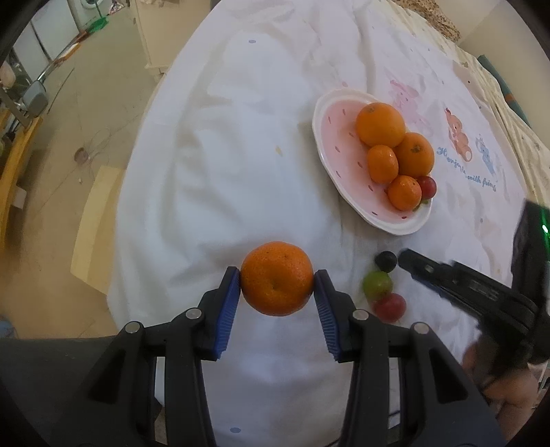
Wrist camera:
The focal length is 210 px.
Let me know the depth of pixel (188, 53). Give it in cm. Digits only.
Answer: 19.7
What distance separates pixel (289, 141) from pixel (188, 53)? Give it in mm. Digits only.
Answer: 195
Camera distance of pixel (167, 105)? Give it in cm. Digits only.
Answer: 20.0
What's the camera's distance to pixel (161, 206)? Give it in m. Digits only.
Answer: 0.171
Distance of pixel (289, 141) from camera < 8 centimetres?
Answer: no
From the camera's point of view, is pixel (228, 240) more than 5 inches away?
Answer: yes
